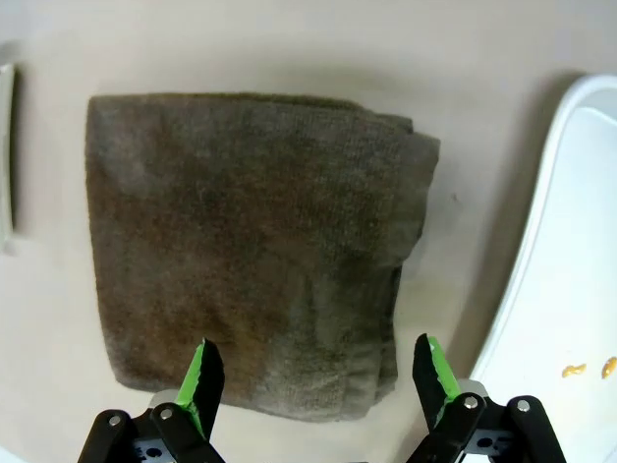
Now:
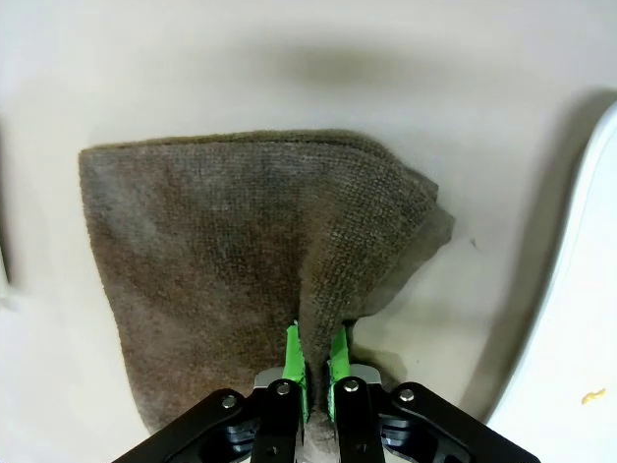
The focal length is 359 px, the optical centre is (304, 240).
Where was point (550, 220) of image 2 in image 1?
[525, 184]
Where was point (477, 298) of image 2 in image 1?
[458, 252]
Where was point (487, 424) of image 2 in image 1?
hidden
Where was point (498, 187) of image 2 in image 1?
[476, 149]
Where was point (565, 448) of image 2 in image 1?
hidden
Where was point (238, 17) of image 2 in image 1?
out of view
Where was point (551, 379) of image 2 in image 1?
[530, 346]
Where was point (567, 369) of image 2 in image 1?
[545, 336]
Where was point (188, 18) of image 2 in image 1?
out of view
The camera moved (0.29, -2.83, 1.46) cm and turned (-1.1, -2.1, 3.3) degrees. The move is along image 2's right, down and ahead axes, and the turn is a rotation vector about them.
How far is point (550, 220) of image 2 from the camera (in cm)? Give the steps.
In image 1: (525, 184)
Lens distortion: too large to triangulate
Depth ~ 13.5 cm
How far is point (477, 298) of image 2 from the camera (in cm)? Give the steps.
In image 1: (458, 252)
Lens distortion: too large to triangulate
Depth ~ 15.1 cm
